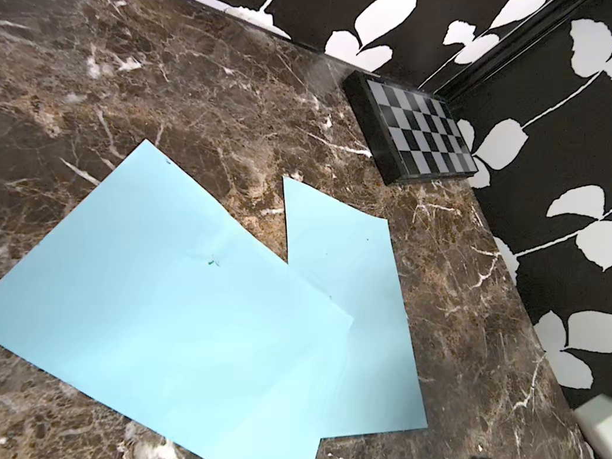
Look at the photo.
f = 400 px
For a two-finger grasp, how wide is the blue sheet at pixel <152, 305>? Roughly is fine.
6 inches
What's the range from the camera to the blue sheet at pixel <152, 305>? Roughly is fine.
9 inches
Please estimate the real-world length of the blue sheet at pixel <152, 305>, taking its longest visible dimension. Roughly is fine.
8 inches
